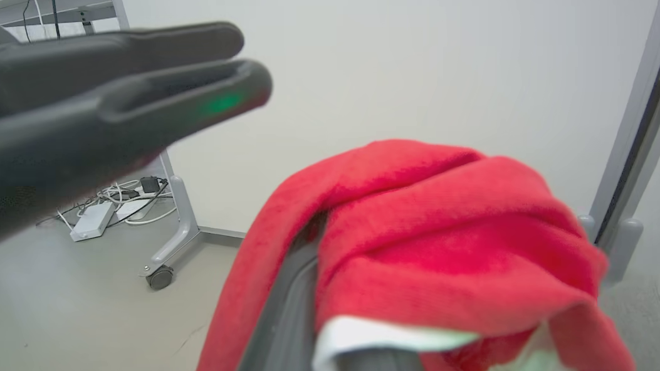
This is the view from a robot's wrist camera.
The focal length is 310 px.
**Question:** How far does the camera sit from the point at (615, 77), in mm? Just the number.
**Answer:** 454

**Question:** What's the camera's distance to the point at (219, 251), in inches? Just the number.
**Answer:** 36.8

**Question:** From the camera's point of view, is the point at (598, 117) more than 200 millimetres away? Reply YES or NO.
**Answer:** YES

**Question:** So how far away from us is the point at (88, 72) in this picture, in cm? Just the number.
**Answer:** 7.9

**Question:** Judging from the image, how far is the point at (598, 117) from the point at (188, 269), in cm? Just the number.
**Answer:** 99.9

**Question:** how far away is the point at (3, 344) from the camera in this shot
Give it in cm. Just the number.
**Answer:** 68.5

